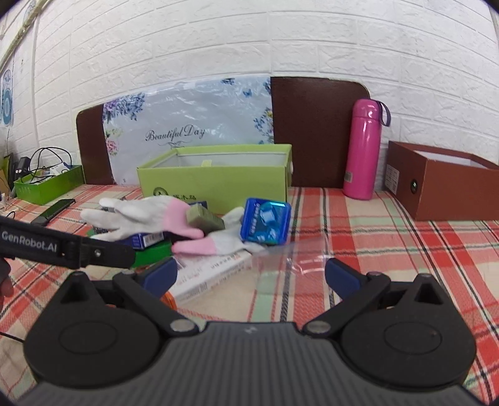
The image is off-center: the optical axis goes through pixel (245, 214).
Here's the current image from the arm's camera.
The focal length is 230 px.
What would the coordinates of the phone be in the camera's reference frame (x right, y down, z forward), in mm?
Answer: [-524, 20, 453]
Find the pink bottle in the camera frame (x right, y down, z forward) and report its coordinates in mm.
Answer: [218, -99, 401]
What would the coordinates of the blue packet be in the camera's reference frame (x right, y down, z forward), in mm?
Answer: [19, 29, 290]
